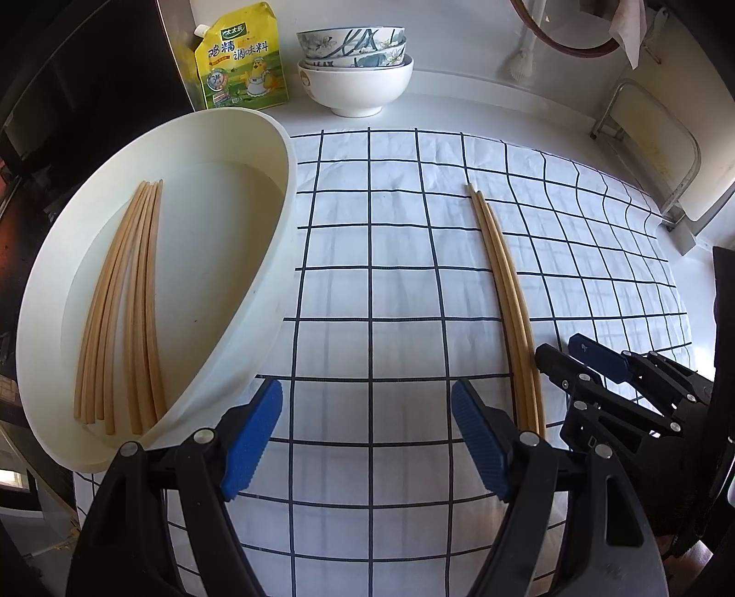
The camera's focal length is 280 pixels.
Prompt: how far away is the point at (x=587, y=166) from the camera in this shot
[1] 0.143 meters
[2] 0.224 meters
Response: [2]

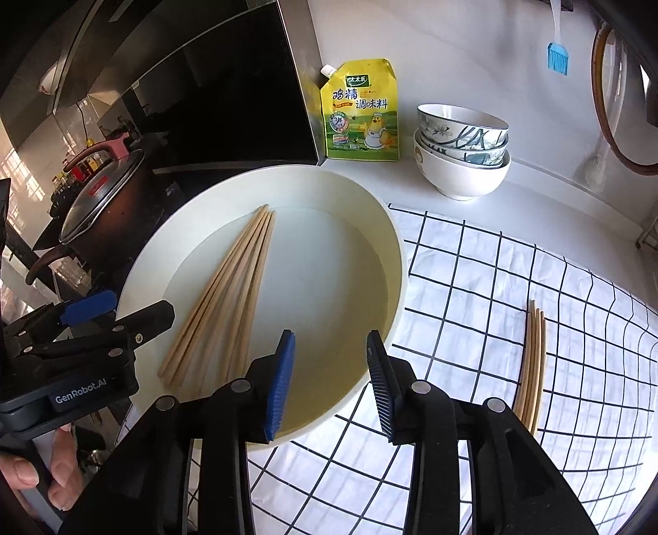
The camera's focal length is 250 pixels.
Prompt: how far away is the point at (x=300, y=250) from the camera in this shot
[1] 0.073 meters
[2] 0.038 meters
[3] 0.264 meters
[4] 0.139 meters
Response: [3]

